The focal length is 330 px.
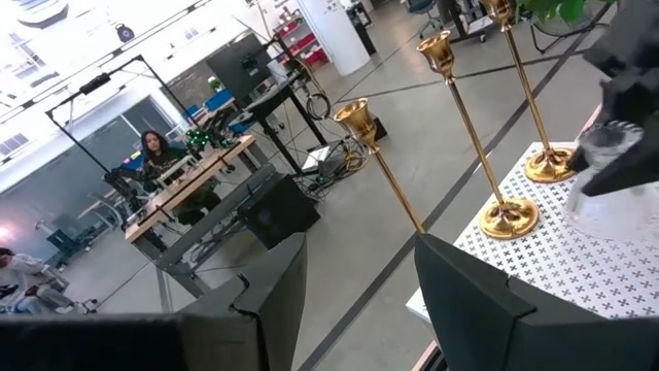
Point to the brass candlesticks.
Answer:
(484,155)

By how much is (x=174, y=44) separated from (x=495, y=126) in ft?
15.01

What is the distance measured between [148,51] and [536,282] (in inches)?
222.01

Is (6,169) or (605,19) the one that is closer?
(605,19)

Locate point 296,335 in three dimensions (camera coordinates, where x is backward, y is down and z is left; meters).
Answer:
(-0.090, 0.040, 0.010)

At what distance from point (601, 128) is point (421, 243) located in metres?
0.27

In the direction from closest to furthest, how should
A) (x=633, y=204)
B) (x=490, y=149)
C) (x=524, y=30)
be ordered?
(x=633, y=204) < (x=490, y=149) < (x=524, y=30)

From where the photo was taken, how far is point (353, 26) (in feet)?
17.95

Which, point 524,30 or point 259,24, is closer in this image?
point 524,30

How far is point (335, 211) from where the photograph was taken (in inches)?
111.70

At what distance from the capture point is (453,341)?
81mm

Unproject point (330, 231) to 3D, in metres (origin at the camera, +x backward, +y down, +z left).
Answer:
(-2.643, 0.337, 0.019)

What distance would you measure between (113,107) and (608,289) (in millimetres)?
5528

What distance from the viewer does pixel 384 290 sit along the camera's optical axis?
1.86m

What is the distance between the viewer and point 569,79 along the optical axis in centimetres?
242.2

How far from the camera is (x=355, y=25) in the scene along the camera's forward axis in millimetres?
5607

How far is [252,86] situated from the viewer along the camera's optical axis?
3.15m

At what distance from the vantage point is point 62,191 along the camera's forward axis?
15.517 ft
